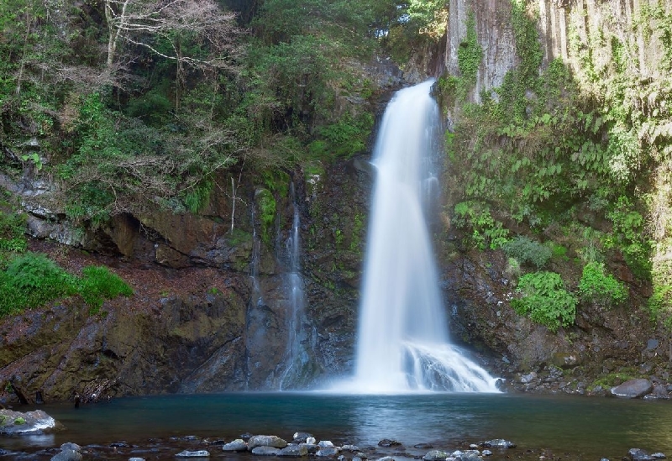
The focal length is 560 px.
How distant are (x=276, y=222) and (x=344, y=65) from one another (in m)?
11.1

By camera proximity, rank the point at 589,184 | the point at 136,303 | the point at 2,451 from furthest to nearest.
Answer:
the point at 589,184 > the point at 136,303 > the point at 2,451

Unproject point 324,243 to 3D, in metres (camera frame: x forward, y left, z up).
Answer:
(19.83, 0.40, -0.44)

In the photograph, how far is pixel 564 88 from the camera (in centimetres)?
2067

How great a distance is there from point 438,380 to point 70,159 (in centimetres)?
1287

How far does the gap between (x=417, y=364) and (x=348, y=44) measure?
17.2m

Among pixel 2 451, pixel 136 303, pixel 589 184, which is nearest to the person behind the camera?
pixel 2 451

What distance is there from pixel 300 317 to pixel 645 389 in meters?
10.2

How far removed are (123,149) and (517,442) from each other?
14668mm

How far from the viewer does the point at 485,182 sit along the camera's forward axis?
20.7 metres

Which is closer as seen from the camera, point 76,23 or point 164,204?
point 164,204

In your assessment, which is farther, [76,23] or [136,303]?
[76,23]

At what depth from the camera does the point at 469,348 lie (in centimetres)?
1825

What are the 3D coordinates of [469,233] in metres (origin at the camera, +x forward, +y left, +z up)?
(20.03, -4.75, -0.09)

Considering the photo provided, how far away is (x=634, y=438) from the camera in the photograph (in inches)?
352

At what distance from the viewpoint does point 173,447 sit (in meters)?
8.16

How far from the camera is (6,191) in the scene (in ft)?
53.7

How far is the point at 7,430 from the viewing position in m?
9.17

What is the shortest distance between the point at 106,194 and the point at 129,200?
0.69 meters

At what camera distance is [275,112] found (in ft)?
76.9

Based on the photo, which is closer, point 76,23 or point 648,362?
point 648,362

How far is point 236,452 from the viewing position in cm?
802

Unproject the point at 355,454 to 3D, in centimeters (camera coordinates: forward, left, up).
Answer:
(782, -27, -311)
